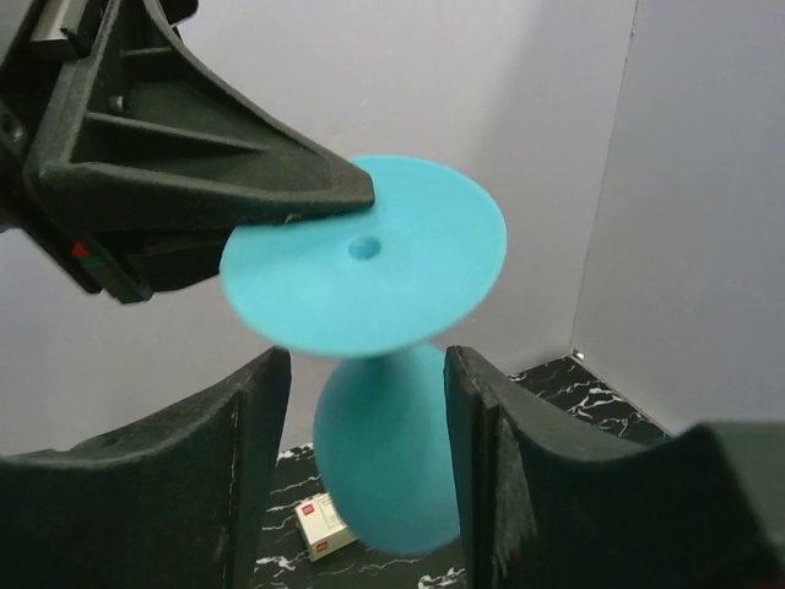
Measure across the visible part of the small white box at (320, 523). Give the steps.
True size: about 6.4 cm
Edge pixels: (308, 499), (334, 551)
Size in the image = sqrt((334 - 308)^2 + (551 - 499)^2) = 58 px
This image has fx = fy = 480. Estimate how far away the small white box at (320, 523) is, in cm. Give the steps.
Depth = focal length * true size / size in the image = 480 * 6.4 / 58 = 53.0 cm
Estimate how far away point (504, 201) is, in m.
0.685
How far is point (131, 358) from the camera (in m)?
0.569
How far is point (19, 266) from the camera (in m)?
0.480
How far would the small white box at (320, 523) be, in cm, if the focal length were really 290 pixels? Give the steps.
Depth = focal length * true size / size in the image = 290 * 6.4 / 58 = 32.0 cm
